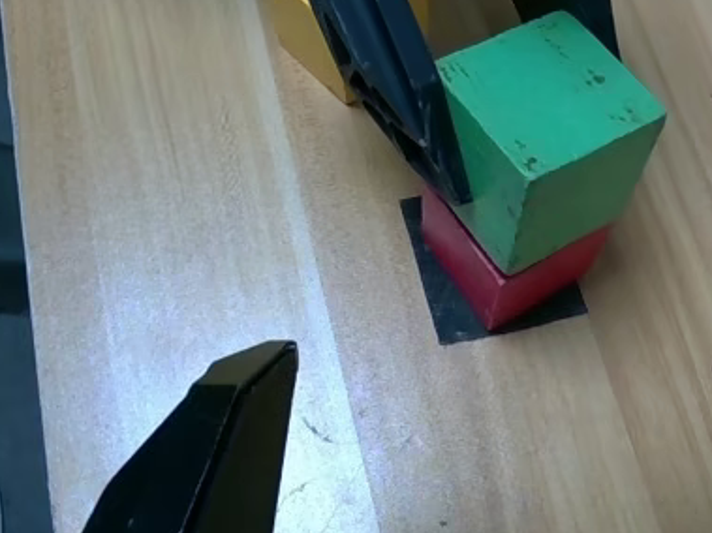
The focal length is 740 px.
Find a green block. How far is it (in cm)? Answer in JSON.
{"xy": [557, 126], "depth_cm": 16.5}
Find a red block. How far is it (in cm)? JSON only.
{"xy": [498, 295], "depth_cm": 20.6}
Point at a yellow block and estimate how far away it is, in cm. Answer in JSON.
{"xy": [294, 19], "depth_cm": 24.2}
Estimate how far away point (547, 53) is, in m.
0.177
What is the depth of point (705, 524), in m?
0.211
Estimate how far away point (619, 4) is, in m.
0.279
